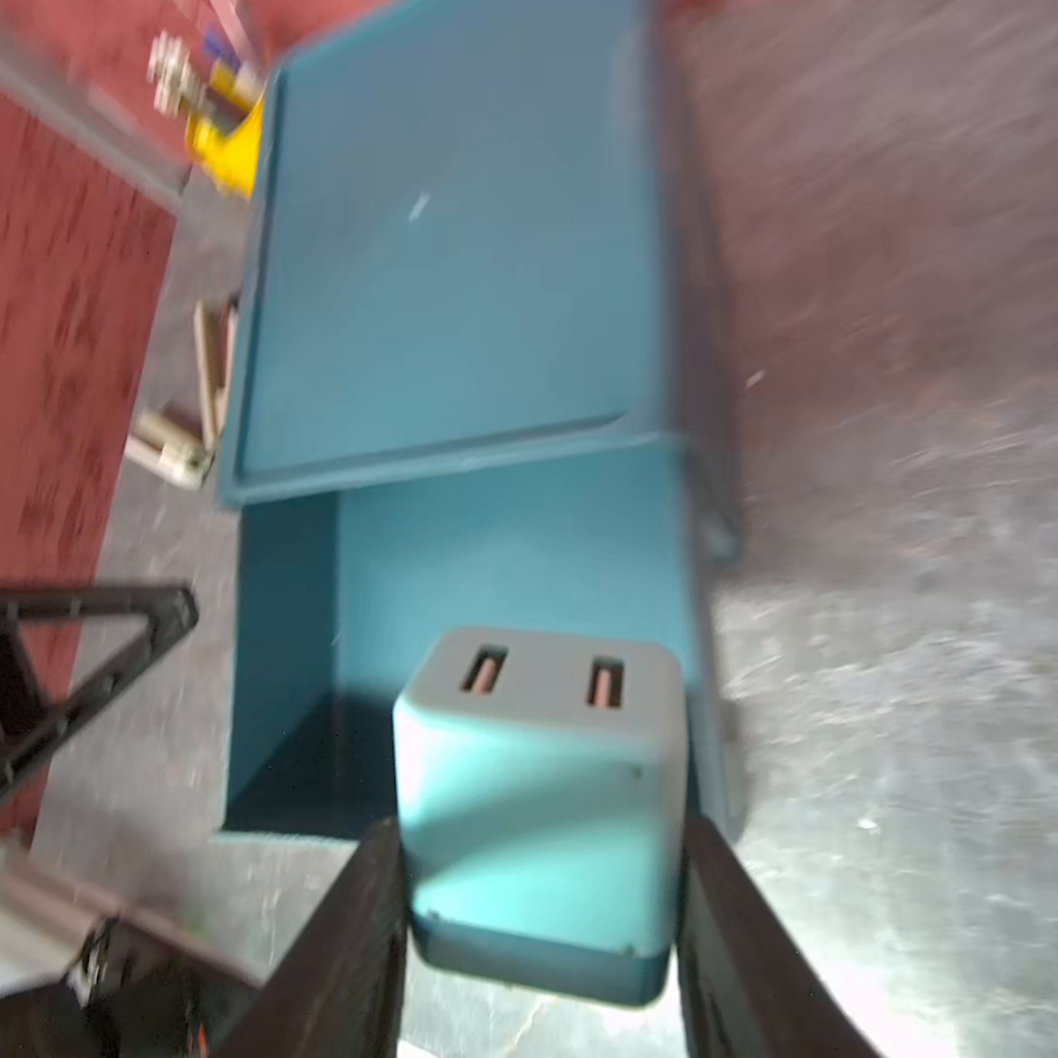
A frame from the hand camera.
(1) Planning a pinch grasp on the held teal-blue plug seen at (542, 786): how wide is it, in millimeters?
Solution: ~39 millimeters
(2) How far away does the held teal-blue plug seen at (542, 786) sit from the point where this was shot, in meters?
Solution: ~0.077 meters
